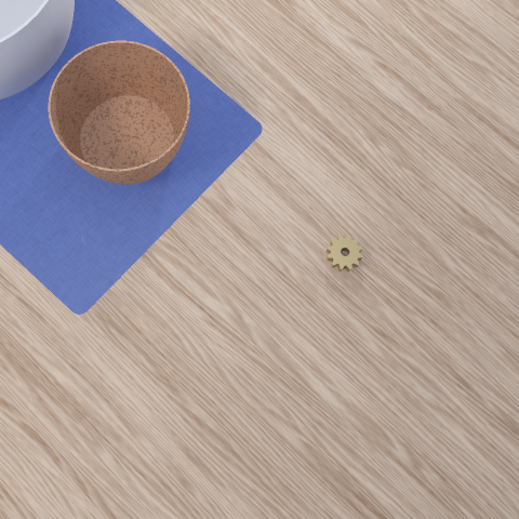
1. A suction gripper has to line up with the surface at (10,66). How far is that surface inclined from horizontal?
~87 deg
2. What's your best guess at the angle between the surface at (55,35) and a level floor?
~85 deg
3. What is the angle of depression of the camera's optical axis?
~75 deg
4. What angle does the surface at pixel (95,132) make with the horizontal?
~0 deg
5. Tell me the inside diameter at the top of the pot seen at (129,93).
~5.6 inches
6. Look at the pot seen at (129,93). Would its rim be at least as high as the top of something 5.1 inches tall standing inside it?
nope
